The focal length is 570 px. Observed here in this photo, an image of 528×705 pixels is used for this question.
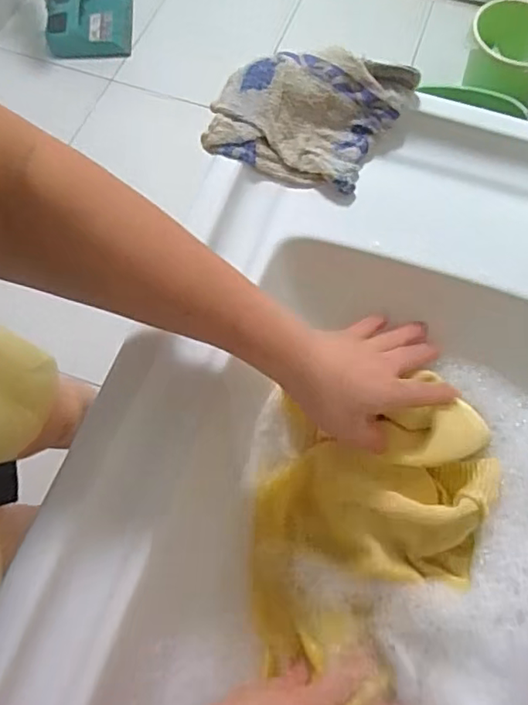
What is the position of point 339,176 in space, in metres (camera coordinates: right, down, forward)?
(0.068, -0.160, 0.484)

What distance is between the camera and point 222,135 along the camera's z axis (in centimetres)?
47.5

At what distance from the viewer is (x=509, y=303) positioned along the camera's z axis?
470 millimetres

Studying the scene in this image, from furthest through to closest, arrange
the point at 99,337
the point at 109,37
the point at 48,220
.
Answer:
1. the point at 109,37
2. the point at 99,337
3. the point at 48,220

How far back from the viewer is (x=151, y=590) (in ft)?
1.47

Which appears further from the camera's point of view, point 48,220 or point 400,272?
point 400,272

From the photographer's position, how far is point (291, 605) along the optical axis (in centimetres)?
49.9

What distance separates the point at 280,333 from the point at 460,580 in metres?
0.27

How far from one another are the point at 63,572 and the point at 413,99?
0.45 metres

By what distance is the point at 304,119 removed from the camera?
49.9cm

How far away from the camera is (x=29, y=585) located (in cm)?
39.7

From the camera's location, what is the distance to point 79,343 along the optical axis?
1065 millimetres

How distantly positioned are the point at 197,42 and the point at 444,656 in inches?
74.24

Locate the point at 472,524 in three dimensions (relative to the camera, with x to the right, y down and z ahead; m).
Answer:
(0.168, 0.128, 0.471)

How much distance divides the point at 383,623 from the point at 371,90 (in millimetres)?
445

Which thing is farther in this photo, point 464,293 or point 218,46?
point 218,46

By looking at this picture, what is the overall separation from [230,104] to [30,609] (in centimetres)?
39.7

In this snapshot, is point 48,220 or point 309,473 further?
point 309,473

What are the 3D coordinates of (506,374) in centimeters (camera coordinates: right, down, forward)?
(22.0, 1.4, 50.8)

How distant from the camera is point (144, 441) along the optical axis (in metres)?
0.43

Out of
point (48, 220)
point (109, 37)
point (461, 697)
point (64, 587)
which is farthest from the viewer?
point (109, 37)

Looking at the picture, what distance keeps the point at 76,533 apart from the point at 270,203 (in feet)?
0.96

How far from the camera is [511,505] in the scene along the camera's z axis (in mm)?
482
